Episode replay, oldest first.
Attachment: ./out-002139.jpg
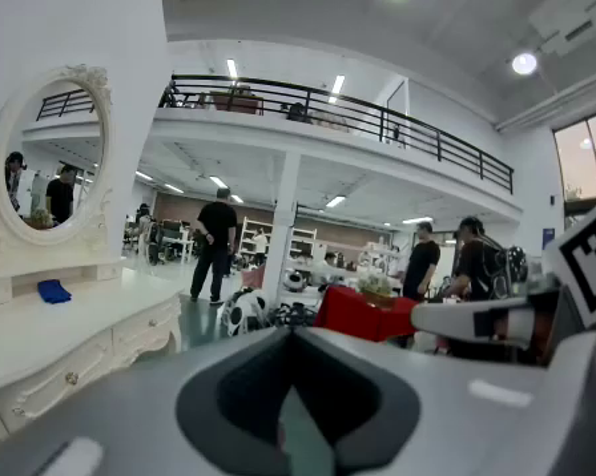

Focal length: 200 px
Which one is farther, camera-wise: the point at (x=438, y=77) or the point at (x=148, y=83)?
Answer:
point at (x=438, y=77)
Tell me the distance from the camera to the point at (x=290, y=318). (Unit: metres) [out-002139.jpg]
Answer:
2.27
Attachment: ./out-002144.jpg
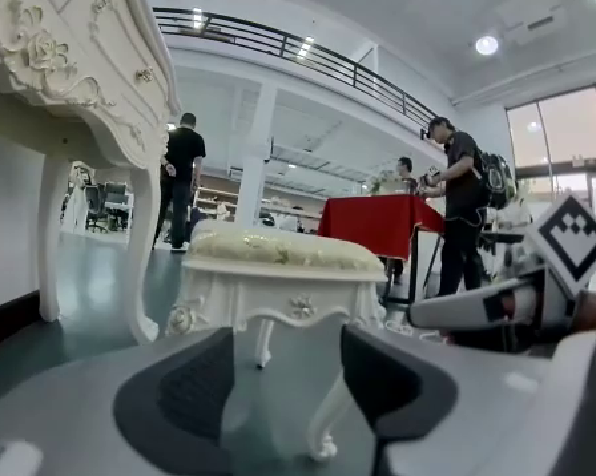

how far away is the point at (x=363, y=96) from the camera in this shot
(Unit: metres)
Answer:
2.69
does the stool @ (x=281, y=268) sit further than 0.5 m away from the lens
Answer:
No.
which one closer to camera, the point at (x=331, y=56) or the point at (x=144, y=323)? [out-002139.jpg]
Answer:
point at (x=144, y=323)
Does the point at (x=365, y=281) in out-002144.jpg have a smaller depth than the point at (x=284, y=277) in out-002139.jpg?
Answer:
Yes.
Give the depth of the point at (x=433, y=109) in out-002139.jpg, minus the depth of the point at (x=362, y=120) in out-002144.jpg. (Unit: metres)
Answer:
0.46
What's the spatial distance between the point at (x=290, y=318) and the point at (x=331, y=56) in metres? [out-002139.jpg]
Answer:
4.93
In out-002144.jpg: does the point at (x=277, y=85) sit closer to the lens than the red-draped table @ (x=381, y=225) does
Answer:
No.
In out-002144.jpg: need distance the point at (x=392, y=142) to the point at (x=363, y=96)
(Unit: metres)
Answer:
1.09
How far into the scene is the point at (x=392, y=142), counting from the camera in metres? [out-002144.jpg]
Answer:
3.35
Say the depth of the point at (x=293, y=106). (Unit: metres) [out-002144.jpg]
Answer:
2.76
